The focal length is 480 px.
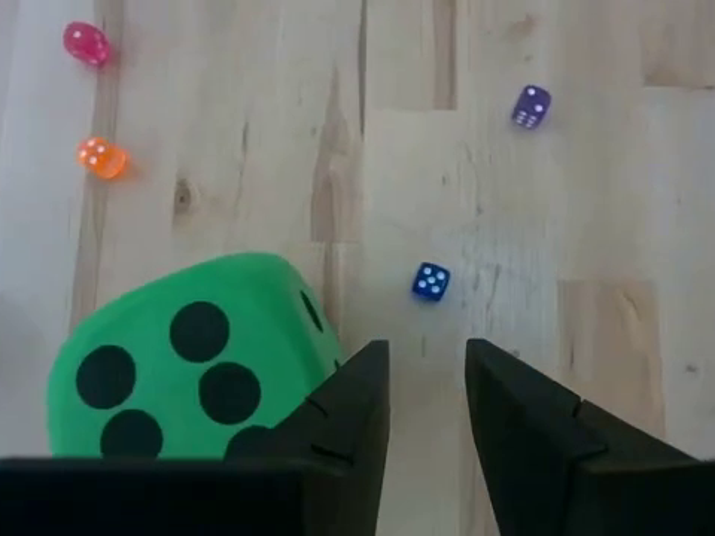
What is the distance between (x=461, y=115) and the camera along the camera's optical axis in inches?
8.86

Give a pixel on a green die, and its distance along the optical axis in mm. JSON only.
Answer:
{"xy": [189, 378], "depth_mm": 135}

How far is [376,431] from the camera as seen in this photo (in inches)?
2.93

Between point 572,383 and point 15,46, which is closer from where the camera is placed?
point 572,383

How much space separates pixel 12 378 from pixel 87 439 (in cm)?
12.0

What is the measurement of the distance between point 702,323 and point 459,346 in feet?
0.350

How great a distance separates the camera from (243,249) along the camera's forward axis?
8.82 inches

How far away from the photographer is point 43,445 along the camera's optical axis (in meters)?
0.218

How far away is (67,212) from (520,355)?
0.718ft

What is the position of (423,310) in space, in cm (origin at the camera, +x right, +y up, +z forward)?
(3.0, -1.9, 21.2)

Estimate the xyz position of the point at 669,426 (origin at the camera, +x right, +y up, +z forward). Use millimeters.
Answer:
(133, -67, 195)

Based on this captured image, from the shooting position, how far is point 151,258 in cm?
22.7

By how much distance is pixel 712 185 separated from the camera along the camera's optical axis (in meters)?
0.209

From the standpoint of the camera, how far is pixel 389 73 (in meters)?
0.232

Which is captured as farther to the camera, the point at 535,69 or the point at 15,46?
the point at 15,46

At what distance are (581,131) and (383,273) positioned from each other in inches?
4.47

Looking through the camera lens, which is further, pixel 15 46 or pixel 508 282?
pixel 15 46

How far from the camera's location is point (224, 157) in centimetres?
23.2

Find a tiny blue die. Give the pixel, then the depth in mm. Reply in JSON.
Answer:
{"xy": [429, 280], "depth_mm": 204}
